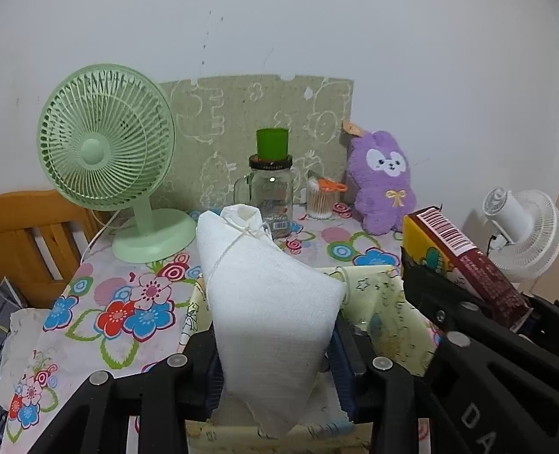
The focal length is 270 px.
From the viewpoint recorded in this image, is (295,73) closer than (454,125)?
Yes

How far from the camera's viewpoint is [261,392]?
85mm

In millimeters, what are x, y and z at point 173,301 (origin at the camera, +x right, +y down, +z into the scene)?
(-146, 102, 340)

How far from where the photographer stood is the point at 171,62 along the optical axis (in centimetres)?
42.1

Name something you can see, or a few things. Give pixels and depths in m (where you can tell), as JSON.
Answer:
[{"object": "green desk fan", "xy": [108, 155], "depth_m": 0.281}, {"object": "pack", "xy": [461, 259], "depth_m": 0.090}, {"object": "white drawstring pouch", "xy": [270, 286], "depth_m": 0.096}, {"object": "pale yellow cartoon-print fabric box", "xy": [387, 312], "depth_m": 0.243}, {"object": "green cup", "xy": [272, 144], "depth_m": 0.409}, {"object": "wooden headboard", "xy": [12, 233]}]

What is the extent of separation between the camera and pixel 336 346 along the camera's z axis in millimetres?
86

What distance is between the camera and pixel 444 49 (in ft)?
1.48

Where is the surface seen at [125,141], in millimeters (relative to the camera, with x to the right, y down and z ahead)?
(-190, -108, 282)

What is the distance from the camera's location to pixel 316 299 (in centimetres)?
9.7

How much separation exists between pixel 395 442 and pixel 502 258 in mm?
805

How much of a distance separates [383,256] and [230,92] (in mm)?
419

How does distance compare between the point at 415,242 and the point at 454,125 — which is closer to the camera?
the point at 415,242

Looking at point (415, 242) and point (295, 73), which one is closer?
point (415, 242)

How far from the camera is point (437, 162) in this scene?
1.979ft

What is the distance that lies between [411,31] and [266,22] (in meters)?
0.32

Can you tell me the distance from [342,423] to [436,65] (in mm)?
699

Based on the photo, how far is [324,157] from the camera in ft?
1.86

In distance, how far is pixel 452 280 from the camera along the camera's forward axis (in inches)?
3.65
